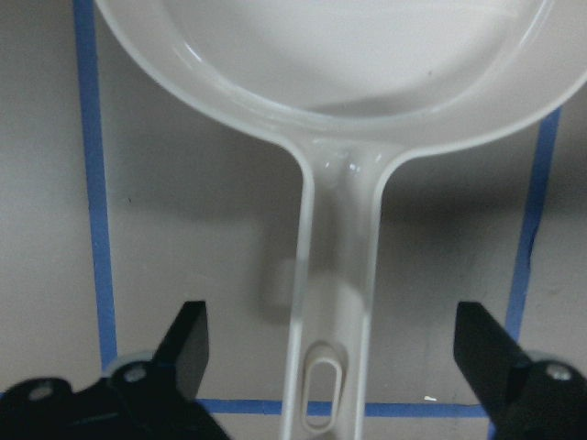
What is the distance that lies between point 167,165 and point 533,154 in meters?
0.198

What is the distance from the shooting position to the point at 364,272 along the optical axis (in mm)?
188

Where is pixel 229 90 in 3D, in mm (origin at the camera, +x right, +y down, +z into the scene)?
(-33, -62, 205)

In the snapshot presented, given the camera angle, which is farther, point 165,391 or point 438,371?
point 438,371

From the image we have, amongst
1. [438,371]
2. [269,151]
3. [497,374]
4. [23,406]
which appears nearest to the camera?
[23,406]

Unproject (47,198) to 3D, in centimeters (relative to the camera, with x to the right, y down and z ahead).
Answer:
(-13.5, -1.1, 22.8)

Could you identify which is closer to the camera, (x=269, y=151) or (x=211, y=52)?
(x=211, y=52)

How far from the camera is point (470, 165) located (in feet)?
0.758

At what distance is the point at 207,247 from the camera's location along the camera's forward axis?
9.23 inches

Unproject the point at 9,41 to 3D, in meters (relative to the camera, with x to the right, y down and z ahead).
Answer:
(-0.147, -0.091, 0.215)

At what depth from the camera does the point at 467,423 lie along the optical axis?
10.00 inches

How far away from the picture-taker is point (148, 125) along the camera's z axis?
22.3cm

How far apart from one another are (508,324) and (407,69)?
15.6 cm

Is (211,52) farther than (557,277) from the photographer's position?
No

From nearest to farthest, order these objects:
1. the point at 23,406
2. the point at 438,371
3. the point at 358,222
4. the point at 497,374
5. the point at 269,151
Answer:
the point at 23,406
the point at 497,374
the point at 358,222
the point at 269,151
the point at 438,371

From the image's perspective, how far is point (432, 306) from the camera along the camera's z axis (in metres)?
0.243

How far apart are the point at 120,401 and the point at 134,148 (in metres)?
0.162

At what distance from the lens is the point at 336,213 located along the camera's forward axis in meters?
0.185

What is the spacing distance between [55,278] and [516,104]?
250mm

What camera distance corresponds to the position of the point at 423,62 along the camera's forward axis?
0.680 feet

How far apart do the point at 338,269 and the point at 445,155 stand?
3.70 inches

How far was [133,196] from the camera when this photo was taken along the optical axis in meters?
0.229

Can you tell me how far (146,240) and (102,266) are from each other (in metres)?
0.029
